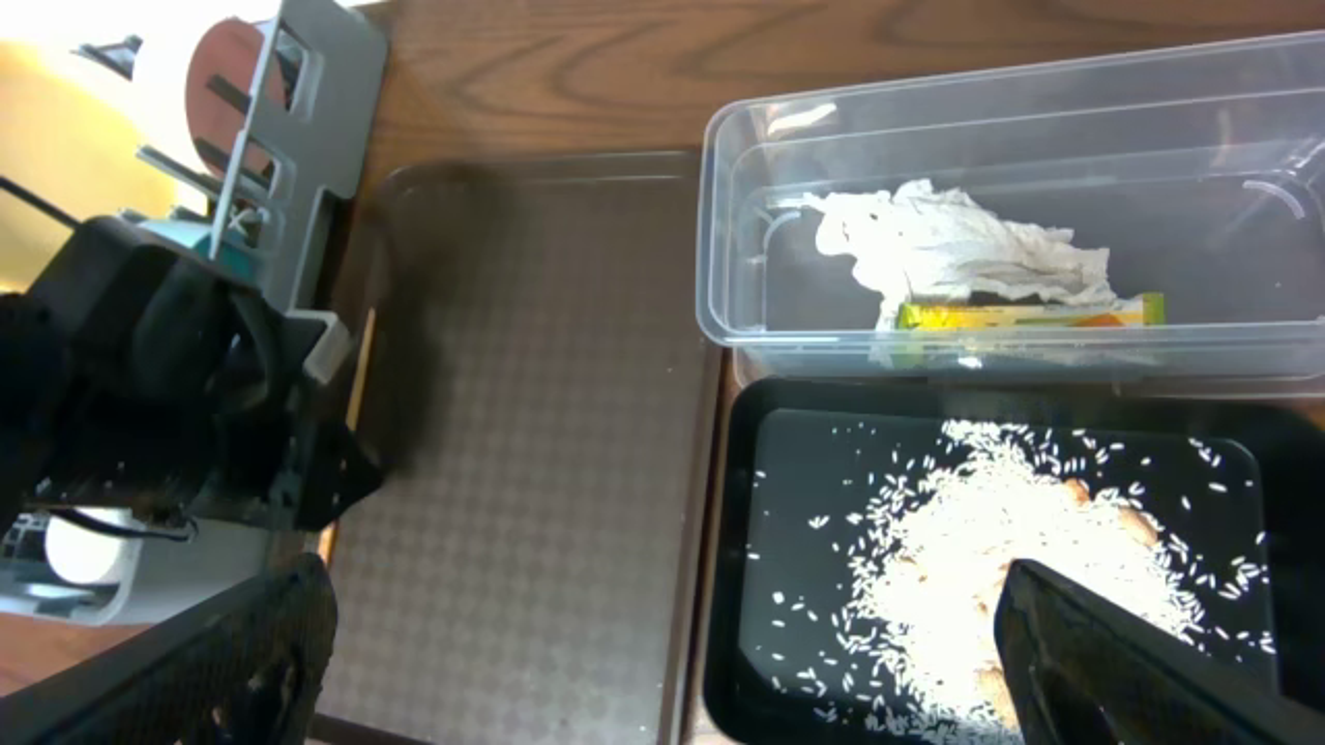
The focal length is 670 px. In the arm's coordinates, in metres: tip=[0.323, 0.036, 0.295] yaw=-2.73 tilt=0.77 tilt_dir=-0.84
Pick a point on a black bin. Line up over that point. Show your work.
Black bin: pixel (829, 541)
Spot straight below the gripper: (815, 585)
Gap right in the image ~ 0.009 m
Gap up in the image ~ 0.023 m
Image right, in the arm's axes = (cos(yaw), sin(yaw)) = (cos(-2.73), sin(-2.73)) = (-0.916, -0.400)
Image up, in the arm's axes = (-sin(yaw), cos(yaw)) = (0.400, -0.916)
Move = gap right * image right + gap up * image up = 0.009 * (-0.916, -0.400) + 0.023 * (0.400, -0.916) = (0.001, -0.025) m
Goal = tip + move = (0.323, 0.036) + (0.001, -0.025) = (0.324, 0.011) m
Length of the move = sqrt(0.001**2 + (-0.025)**2) = 0.025 m
Lined up before the move (within 0.02 m)? 0.025 >= 0.02, so no
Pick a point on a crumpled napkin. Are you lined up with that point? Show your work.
Crumpled napkin: pixel (953, 232)
Spot straight below the gripper: (815, 585)
Gap right in the image ~ 0.088 m
Gap up in the image ~ 0.190 m
Image right, in the arm's axes = (cos(yaw), sin(yaw)) = (cos(-2.73), sin(-2.73)) = (-0.916, -0.400)
Image up, in the arm's axes = (-sin(yaw), cos(yaw)) = (0.400, -0.916)
Move = gap right * image right + gap up * image up = 0.088 * (-0.916, -0.400) + 0.190 * (0.400, -0.916) = (-0.005, -0.209) m
Goal = tip + move = (0.323, 0.036) + (-0.005, -0.209) = (0.318, -0.173) m
Length of the move = sqrt((-0.005)**2 + (-0.209)**2) = 0.209 m
Lined up (within 0.02 m)? 0.209 >= 0.02, so no
